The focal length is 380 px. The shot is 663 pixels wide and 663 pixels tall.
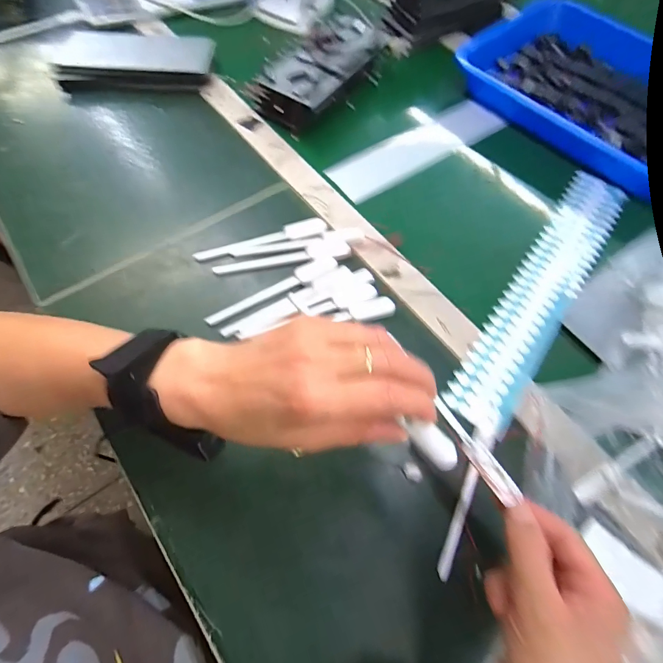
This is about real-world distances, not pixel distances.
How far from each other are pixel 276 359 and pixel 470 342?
0.802 feet

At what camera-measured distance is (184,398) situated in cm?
22.7

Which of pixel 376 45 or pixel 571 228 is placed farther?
pixel 376 45

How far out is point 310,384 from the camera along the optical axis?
0.195 metres

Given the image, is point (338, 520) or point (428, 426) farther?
point (338, 520)

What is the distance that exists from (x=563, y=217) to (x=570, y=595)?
408 millimetres

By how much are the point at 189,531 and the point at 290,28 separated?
0.726 meters

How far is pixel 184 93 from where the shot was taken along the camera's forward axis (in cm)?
54.0

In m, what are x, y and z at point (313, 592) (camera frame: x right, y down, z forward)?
(-0.014, 0.200, 0.296)

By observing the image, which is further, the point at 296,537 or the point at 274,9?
the point at 274,9

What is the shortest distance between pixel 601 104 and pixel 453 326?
43.1 centimetres

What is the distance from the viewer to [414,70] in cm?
62.9

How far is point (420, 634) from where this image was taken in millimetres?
280

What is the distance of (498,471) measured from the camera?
0.863ft

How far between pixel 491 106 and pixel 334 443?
0.540 metres

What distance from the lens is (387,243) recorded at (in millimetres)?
431

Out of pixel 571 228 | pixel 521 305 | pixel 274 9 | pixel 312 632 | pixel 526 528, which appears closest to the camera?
pixel 526 528

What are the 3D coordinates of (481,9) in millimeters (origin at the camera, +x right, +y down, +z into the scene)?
(234, -502, 599)

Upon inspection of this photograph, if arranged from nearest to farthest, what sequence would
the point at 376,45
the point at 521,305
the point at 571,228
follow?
the point at 521,305 < the point at 571,228 < the point at 376,45

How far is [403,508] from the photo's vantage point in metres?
0.317

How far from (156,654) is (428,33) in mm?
836

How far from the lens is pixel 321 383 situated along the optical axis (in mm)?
194

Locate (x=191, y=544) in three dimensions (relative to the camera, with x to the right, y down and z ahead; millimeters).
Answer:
(-111, 169, 304)
